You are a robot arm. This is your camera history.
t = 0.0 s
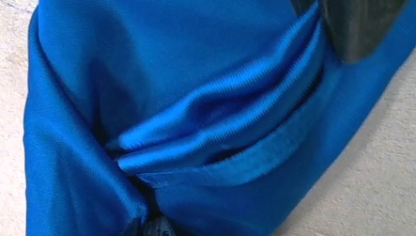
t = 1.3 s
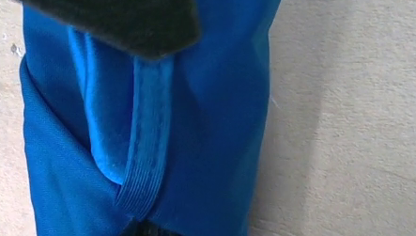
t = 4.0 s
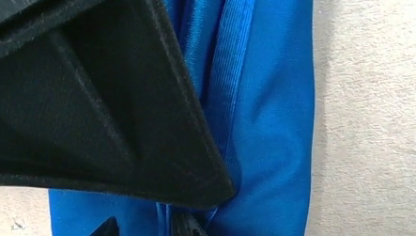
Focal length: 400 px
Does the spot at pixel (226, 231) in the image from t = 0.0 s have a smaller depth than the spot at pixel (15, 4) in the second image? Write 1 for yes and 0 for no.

1

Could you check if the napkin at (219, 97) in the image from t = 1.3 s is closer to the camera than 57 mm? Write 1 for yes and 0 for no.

0

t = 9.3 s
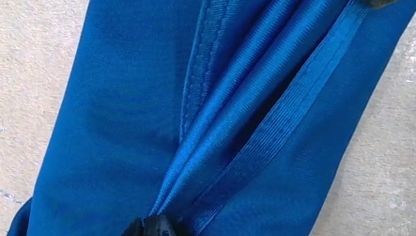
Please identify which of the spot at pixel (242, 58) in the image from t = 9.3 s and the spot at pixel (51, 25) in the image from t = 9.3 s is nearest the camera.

the spot at pixel (242, 58) in the image from t = 9.3 s

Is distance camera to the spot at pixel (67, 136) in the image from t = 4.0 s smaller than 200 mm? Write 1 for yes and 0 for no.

1

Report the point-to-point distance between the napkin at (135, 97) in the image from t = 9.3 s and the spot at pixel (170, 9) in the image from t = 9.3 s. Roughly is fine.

32 mm

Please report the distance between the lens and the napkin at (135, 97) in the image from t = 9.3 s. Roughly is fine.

141 mm

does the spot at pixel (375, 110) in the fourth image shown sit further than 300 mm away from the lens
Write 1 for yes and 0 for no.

0

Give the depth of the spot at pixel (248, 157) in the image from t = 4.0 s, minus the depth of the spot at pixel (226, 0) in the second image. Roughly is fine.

22 mm

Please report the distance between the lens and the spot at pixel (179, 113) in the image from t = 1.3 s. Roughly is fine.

117 mm

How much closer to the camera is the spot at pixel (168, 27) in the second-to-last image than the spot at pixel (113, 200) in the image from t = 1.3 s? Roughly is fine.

32 mm

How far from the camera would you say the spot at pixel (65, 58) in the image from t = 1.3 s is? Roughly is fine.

135 mm

